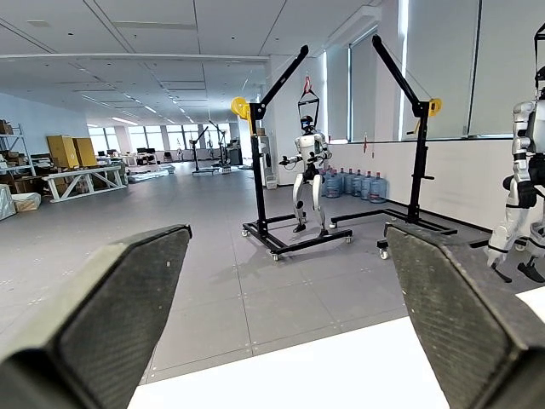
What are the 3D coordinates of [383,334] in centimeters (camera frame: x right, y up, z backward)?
(15.2, -17.6, -38.9)

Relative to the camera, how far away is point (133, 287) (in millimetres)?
70

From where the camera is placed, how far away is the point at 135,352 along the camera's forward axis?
0.073 meters

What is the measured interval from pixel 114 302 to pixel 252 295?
6.145ft

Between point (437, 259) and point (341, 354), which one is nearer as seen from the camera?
point (437, 259)

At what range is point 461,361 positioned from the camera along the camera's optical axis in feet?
0.211

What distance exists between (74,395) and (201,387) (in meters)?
0.318

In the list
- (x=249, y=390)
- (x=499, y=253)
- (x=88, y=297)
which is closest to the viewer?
(x=88, y=297)

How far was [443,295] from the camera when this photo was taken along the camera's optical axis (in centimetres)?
6.8

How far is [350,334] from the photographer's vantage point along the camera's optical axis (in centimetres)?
39.0

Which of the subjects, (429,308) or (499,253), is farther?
(499,253)

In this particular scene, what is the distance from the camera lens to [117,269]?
0.214ft

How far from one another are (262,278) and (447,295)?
6.771ft

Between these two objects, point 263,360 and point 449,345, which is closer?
point 449,345

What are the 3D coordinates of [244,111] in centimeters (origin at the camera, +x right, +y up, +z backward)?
(-32.0, 90.6, -220.5)

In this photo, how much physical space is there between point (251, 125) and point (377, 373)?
219.5cm

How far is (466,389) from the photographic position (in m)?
0.063

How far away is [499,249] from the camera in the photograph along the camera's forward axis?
148.3 centimetres

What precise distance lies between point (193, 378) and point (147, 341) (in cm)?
31.3

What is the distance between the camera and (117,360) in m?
0.066

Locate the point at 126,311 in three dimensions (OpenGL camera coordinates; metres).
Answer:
(-0.041, -0.025, -0.068)

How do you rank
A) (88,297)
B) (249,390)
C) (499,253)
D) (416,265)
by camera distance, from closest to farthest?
(88,297) < (416,265) < (249,390) < (499,253)

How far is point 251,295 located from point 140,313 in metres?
1.863
